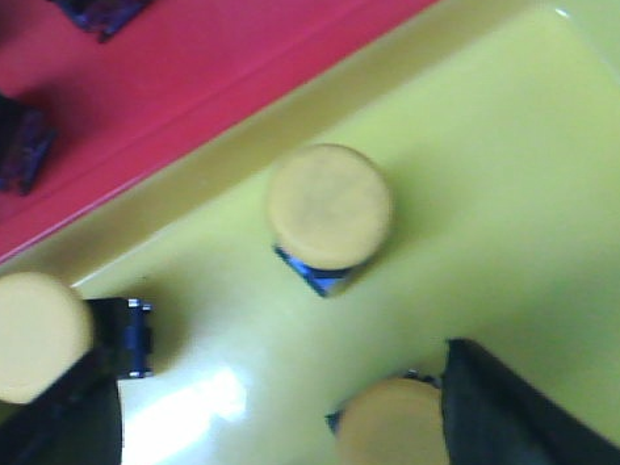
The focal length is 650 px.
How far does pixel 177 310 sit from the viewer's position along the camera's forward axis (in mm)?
263

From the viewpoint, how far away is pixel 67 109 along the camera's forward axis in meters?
0.279

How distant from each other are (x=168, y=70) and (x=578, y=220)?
0.181 metres

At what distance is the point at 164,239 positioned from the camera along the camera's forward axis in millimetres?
269

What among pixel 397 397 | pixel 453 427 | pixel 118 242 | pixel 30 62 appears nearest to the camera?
pixel 453 427

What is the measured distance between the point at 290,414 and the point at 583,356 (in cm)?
11.3

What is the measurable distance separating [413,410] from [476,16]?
167 millimetres

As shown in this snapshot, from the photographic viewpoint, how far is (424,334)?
0.840 ft

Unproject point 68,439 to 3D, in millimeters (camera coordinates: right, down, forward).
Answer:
(-33, 28, 88)

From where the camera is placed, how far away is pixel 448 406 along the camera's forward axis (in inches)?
4.51

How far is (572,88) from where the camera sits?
0.886ft

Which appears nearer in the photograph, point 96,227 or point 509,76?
point 96,227

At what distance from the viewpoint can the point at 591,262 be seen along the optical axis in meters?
0.258

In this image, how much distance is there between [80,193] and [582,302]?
7.68 inches

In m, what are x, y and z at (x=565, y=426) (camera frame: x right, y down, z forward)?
(0.033, 0.025, 0.087)

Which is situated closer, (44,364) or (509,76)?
(44,364)

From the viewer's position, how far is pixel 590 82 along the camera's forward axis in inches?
10.64

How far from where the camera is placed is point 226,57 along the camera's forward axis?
280 millimetres

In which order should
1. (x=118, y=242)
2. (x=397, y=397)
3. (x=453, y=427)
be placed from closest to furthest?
(x=453, y=427) < (x=397, y=397) < (x=118, y=242)

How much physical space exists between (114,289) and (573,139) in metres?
0.196

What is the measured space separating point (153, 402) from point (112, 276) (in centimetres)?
5.4

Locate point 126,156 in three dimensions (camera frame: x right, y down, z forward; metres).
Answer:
(-0.070, -0.029, 0.242)

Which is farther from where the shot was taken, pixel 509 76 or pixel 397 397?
pixel 509 76
